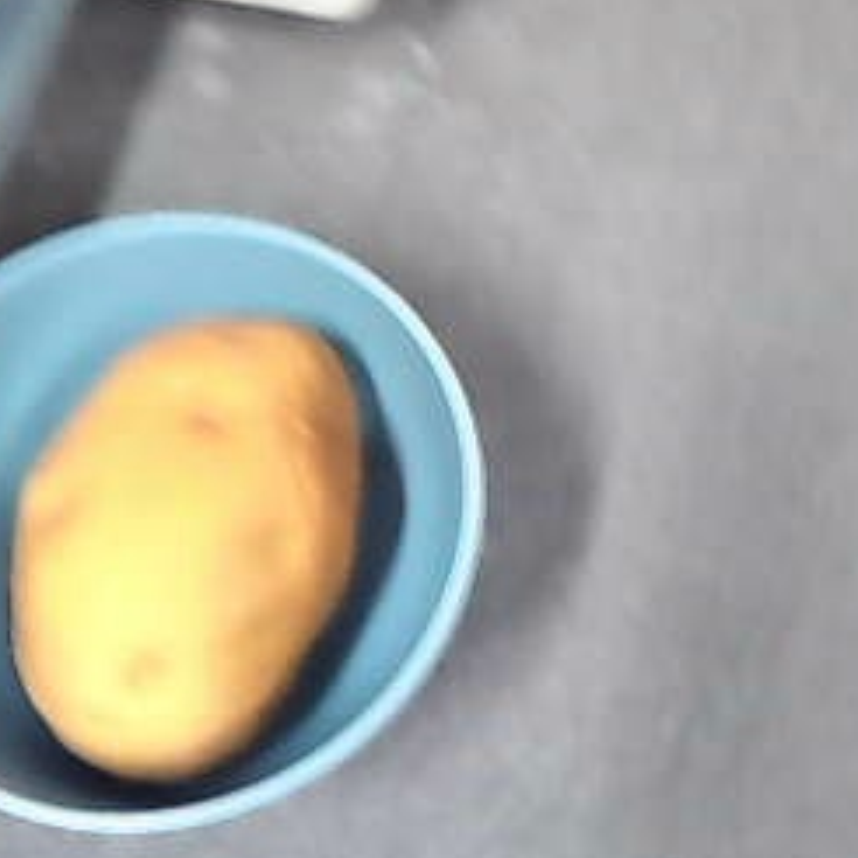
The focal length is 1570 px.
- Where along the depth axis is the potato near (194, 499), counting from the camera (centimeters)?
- 28.8 centimeters
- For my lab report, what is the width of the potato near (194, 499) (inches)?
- 2.5 inches
